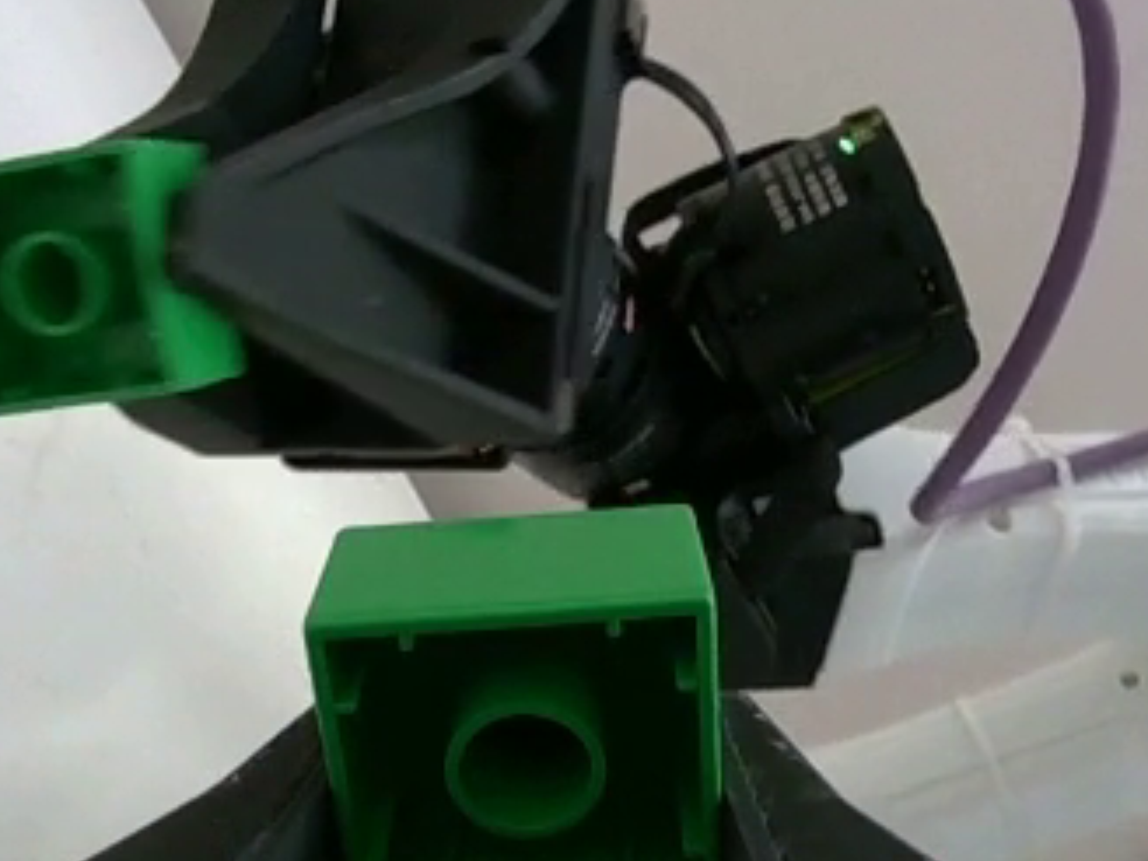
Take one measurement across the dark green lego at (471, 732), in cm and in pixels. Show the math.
Actual size ≈ 3.4 cm
Edge pixels: (324, 743), (719, 714)
Size in pixels = √((719 - 324)² + (743 - 714)²) = 396 px
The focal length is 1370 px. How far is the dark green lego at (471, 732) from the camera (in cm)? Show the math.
Depth = focal length · actual size / size in pixels = 1370 · 3.4 / 396 = 11.8 cm
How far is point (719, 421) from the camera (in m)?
0.35
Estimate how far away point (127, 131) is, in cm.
22.6
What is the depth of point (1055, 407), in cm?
77.6
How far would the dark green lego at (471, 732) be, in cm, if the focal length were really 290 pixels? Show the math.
Depth = focal length · actual size / size in pixels = 290 · 3.4 / 396 = 2.5 cm
